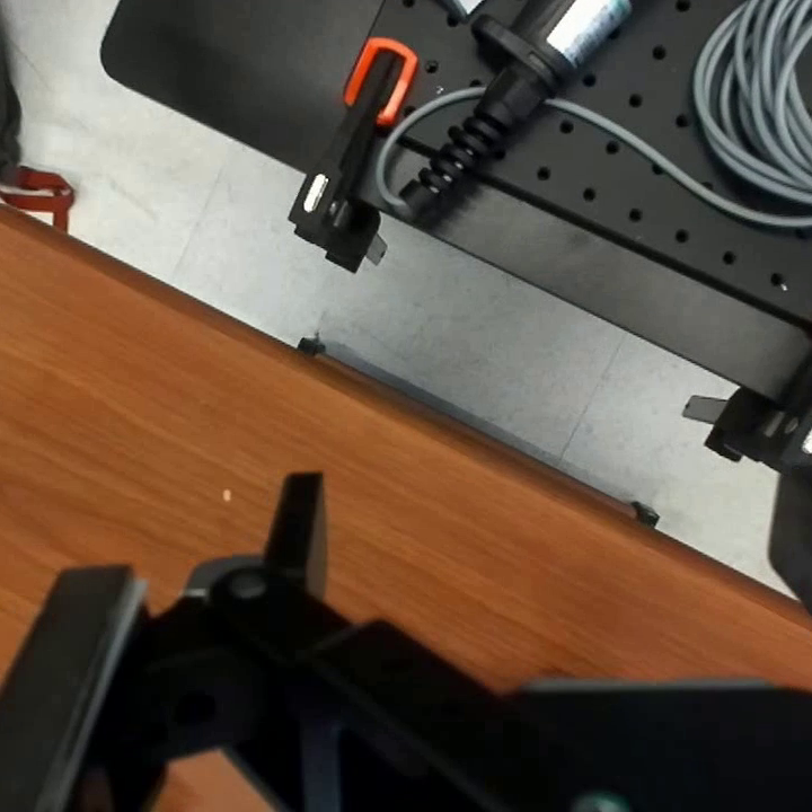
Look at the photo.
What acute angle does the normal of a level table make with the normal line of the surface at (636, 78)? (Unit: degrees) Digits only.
4

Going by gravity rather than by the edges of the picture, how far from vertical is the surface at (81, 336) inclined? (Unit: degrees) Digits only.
90

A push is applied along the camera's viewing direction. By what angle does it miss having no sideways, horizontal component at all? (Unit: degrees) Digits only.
7

